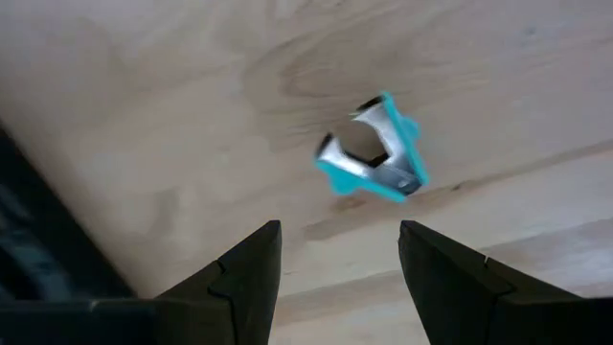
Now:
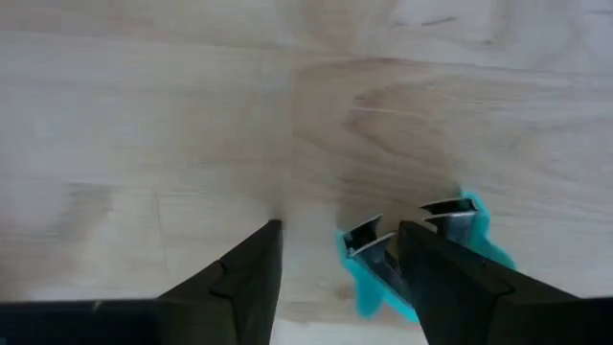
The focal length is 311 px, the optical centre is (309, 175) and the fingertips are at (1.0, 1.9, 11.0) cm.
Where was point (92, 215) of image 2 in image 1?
[171, 209]
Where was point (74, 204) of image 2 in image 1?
[162, 205]
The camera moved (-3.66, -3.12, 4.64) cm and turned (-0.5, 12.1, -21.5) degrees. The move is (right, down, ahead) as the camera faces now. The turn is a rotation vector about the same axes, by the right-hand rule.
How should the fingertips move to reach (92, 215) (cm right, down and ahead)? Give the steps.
In image 1: (171, 209)
Lens distortion: small
Corrected for the turn = (171, 209) rotated by (0.5, -12.1, 21.5) degrees = (81, 137)
Disparity in y = 137 - 215 = -78 px
Pixels from centre = 137 - 175 = -38 px
Depth = (focal length * move down - pixels from centre * move ahead) / disparity = (311 * (-3.12) - (-38) * 4.64) / (-78) = (-970.32 - (-176.32)) / (-78) = -794 / (-78) = 10.2 cm
Right of the camera = (x - centre x) * depth / focal length = (92 - 309) * 10.2 / 311 = -7.1 cm
Down from the camera = (y - centre y) * depth / focal length = (215 - 175) * 10.2 / 311 = 1.3 cm
Offset = (right, down, depth) - fingertips = (-7.1, 1.3, 10.2) - (1.0, 1.9, 11.0) = (-8.1, -0.6, -0.8) cm
Between the fingers? no
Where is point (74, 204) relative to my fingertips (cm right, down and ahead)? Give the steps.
In image 1: (162, 205)
Lens distortion: small
Corrected for the turn = (162, 205) rotated by (0.5, -12.1, 21.5) degrees = (72, 129)
Disparity in y = 129 - 204 = -75 px
Pixels from centre = 129 - 175 = -46 px
Depth = (focal length * move down - pixels from centre * move ahead) / disparity = (311 * (-3.12) - (-46) * 4.64) / (-75) = (-970.32 - (-213.44)) / (-75) = -756.88 / (-75) = 10.1 cm
Right of the camera = (x - centre x) * depth / focal length = (74 - 309) * 10.1 / 311 = -7.6 cm
Down from the camera = (y - centre y) * depth / focal length = (204 - 175) * 10.1 / 311 = 0.9 cm
Offset = (right, down, depth) - fingertips = (-7.6, 0.9, 10.1) - (1.0, 1.9, 11.0) = (-8.6, -1.0, -0.9) cm
Between the fingers? no
